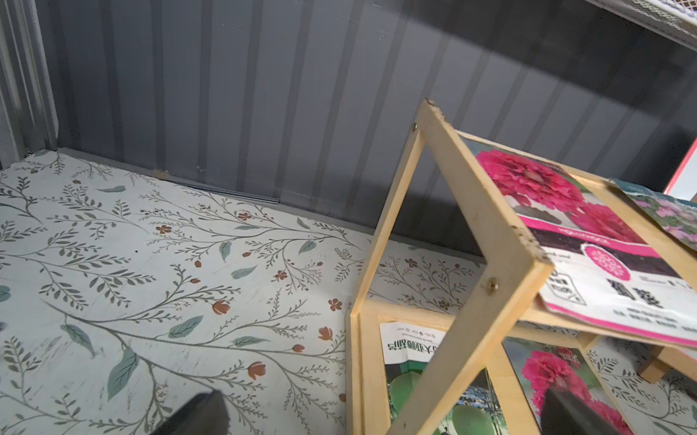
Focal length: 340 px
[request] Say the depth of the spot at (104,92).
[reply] 47.1 cm.
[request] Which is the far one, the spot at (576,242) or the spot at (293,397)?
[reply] The spot at (293,397).
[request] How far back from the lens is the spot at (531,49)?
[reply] 40.7 cm.
